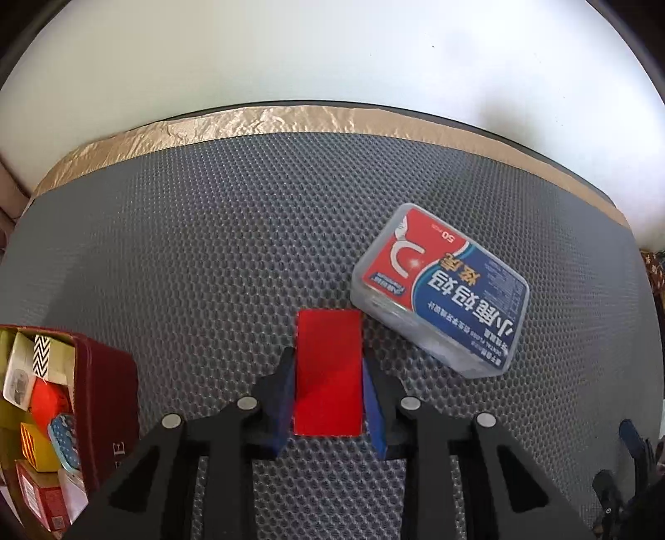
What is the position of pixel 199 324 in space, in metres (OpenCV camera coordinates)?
(-0.072, 0.022, 0.129)

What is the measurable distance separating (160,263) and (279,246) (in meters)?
0.084

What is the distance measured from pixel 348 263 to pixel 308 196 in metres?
0.057

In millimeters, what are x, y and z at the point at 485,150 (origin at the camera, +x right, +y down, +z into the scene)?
(170, -147, 211)

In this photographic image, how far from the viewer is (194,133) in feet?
0.674

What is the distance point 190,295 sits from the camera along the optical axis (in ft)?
0.446

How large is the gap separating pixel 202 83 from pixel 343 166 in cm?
22.5

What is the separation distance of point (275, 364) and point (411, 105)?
1.015 feet

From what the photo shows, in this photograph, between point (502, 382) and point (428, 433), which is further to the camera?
point (502, 382)

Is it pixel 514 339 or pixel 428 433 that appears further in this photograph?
pixel 514 339

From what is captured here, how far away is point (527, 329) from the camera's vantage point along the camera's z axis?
0.438ft

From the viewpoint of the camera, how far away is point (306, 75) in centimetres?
21.4

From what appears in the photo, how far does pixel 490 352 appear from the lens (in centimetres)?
9.5

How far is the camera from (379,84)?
0.219 m

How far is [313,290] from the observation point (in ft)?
0.457

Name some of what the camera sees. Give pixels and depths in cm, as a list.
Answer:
- gold tape strip [270,121]: 20.8 cm

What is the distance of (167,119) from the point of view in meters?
0.238

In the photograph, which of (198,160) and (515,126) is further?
(515,126)
